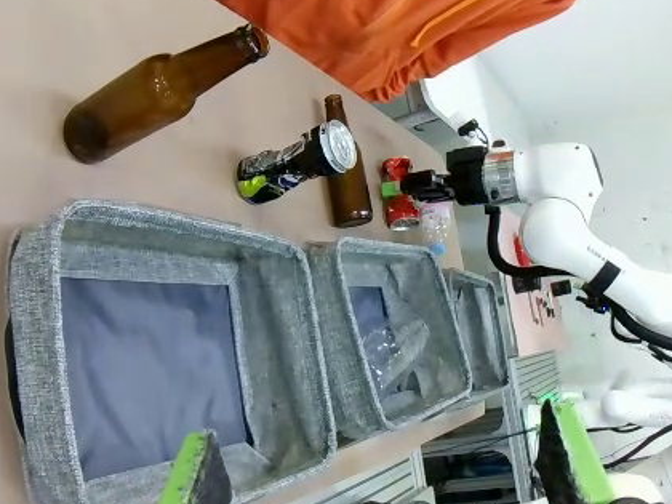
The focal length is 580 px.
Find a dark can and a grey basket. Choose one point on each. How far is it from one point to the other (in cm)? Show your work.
Dark can: pixel (327, 149), depth ~ 56.7 cm
Grey basket: pixel (98, 242), depth ~ 42.9 cm
Gap in the image plane ~ 20.2 cm
Depth gap = 56.7 - 42.9 = 13.8 cm
Straight-line distance = sqrt(gap in the image plane**2 + depth gap**2) = sqrt(20.2**2 + 13.8**2) = 24.5 cm
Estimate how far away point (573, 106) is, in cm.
324.8
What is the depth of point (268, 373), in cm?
56.9
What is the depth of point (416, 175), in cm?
91.7
